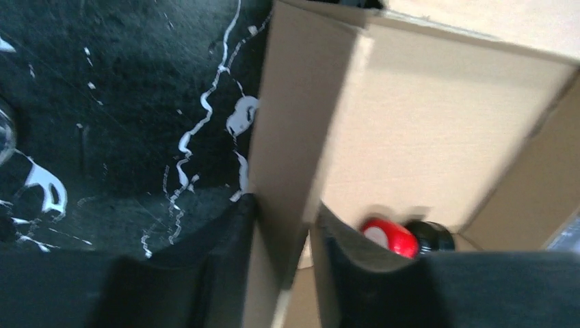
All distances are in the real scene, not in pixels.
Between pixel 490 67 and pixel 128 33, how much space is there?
19.7cm

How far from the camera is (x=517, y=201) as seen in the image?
10.51 inches

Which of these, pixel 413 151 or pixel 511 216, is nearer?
pixel 413 151

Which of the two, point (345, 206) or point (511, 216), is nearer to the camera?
point (345, 206)

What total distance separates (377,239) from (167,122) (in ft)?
0.55

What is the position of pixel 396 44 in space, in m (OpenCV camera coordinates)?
(0.054, -0.059, 0.142)

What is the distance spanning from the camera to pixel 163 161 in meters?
0.14

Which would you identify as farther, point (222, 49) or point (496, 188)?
point (496, 188)

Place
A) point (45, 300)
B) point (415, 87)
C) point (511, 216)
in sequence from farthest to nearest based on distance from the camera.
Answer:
point (511, 216) → point (415, 87) → point (45, 300)

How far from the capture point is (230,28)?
0.12 m

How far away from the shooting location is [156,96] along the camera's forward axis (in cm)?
12.0

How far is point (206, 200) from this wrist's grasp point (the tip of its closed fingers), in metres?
0.04

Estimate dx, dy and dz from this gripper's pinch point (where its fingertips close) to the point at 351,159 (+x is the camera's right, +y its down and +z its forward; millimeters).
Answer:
(43, -22, 30)

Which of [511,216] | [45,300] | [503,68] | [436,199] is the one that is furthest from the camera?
[511,216]

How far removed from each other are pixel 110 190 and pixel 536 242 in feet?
1.08

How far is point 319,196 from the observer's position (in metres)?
0.10

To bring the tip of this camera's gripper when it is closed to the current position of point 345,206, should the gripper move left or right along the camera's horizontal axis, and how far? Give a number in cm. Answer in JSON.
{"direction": "right", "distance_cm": 4.5}

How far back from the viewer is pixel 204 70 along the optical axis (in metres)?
0.12

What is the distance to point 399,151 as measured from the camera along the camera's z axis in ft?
0.63

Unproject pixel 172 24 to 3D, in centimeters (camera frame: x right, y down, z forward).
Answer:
(-4.2, -5.2, 10.8)

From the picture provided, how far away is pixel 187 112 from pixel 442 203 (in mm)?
227

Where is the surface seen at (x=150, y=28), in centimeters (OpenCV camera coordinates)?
(-4.9, -5.0, 10.6)

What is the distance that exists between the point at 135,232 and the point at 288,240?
0.09 meters

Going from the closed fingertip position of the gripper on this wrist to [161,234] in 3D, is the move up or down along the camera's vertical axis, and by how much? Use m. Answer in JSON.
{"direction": "down", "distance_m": 0.019}

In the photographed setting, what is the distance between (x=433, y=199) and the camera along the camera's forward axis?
0.811 ft

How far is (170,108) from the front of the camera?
0.410ft

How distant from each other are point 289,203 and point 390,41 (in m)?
0.09
